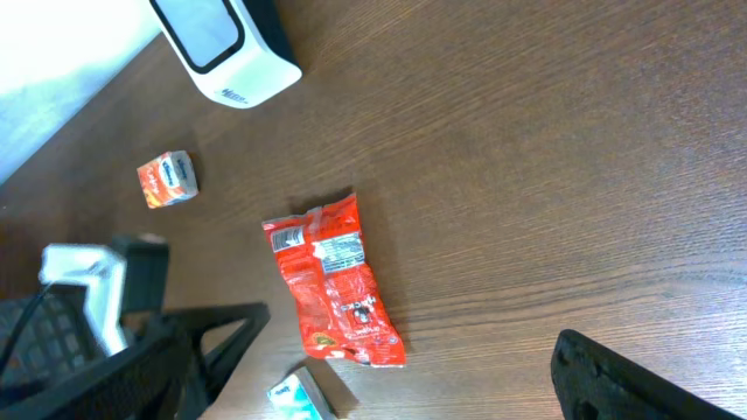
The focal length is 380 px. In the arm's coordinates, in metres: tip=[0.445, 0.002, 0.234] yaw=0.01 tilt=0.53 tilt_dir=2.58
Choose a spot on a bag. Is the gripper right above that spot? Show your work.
Bag: pixel (315, 239)
Where the gripper would land: (503, 212)
Offset right in the picture ≈ -0.159 m
Offset up in the picture ≈ -0.032 m
Picture right, in the arm's axes = (cos(yaw), sin(yaw)) = (cos(0.01), sin(0.01)) = (1.000, 0.010)
Picture up, in the arm's axes = (-sin(yaw), cos(yaw)) = (-0.010, 1.000)
Move = offset right × picture right + offset up × picture up = -0.159 × (1.000, 0.010) + (-0.032) × (-0.010, 1.000) = (-0.159, -0.034) m
New position = tip + move = (0.445, 0.002) + (-0.159, -0.034) = (0.286, -0.032) m
Length of the move = √((-0.159)² + (-0.034)²) = 0.163 m
Lined up (within 0.02 m)? 0.163 ≥ 0.02, so no
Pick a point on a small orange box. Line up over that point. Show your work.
Small orange box: pixel (167, 173)
Where the gripper would land: (503, 212)
Offset right in the picture ≈ -0.374 m
Offset up in the picture ≈ 0.023 m
Picture right, in the arm's axes = (cos(yaw), sin(yaw)) = (cos(0.01), sin(0.01)) = (1.000, 0.010)
Picture up, in the arm's axes = (-sin(yaw), cos(yaw)) = (-0.010, 1.000)
Move = offset right × picture right + offset up × picture up = -0.374 × (1.000, 0.010) + 0.023 × (-0.010, 1.000) = (-0.374, 0.019) m
New position = tip + move = (0.445, 0.002) + (-0.374, 0.019) = (0.071, 0.021) m
Length of the move = √((-0.374)² + 0.019²) = 0.374 m
Already lined up (within 0.02 m)? 0.374 ≥ 0.02, so no
